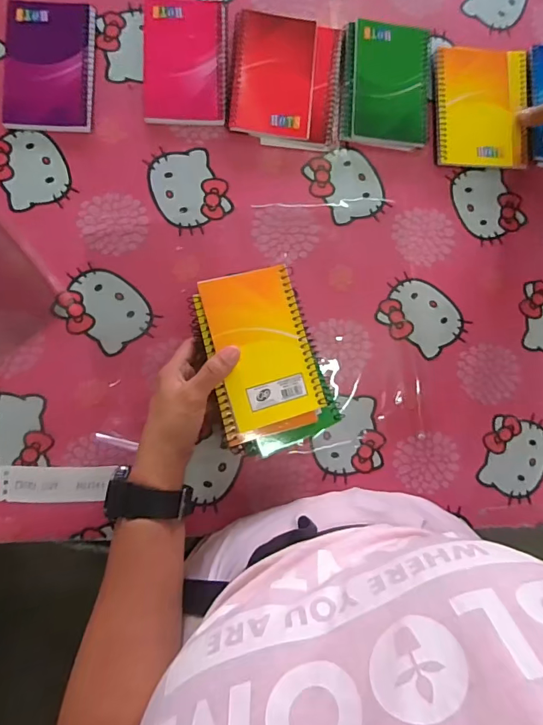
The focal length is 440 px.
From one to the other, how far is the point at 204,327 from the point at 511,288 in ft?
1.084

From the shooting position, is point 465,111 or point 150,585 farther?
point 465,111

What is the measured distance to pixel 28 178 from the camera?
42.5 centimetres

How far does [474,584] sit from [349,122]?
42.9 cm

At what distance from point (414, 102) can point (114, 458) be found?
0.471 metres

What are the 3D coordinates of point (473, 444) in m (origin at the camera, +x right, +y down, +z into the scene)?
(0.209, 0.084, 0.454)

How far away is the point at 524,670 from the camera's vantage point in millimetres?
167

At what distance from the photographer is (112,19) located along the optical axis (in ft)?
1.433

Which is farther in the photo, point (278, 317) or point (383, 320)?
point (383, 320)

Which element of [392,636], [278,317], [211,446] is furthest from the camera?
[211,446]

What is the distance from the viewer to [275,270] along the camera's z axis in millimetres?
385

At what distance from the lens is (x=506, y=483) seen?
17.91 inches

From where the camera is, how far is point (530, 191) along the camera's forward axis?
18.37 inches

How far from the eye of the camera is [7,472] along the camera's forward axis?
414mm

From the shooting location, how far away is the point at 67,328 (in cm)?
42.1

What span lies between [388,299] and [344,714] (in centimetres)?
35.2

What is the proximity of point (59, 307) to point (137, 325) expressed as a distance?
7.5 centimetres

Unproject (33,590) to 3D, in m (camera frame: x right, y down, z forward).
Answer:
(-0.752, 0.716, 1.424)

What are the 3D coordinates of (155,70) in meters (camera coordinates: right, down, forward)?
(-0.118, -0.298, 0.435)

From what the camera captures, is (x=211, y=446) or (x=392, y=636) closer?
(x=392, y=636)

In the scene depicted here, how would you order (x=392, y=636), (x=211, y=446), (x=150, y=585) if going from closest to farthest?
(x=392, y=636)
(x=150, y=585)
(x=211, y=446)

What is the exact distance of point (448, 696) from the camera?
0.556 ft
